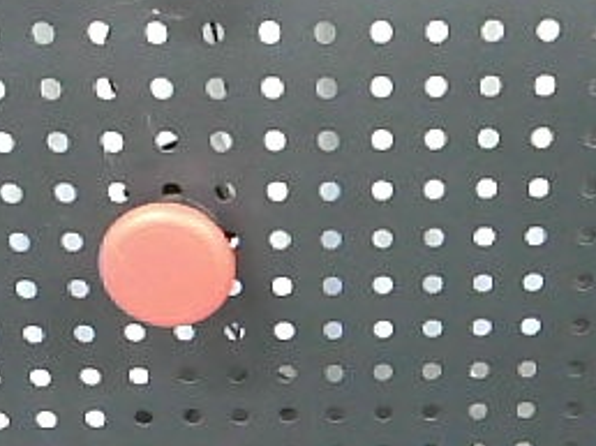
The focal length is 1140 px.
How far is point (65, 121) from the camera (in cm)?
33.0
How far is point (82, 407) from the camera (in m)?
0.371
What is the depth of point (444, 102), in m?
0.331
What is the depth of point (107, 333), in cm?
36.1
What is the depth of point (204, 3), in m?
0.317
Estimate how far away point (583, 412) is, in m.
0.379
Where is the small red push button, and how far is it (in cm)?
(165, 264), 32.6 cm
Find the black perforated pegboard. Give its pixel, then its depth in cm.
(500, 336), 36.7 cm
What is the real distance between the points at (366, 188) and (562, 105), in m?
0.063
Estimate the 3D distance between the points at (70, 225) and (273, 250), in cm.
6.2
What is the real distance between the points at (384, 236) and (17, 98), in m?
0.114
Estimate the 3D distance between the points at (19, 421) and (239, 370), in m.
0.075
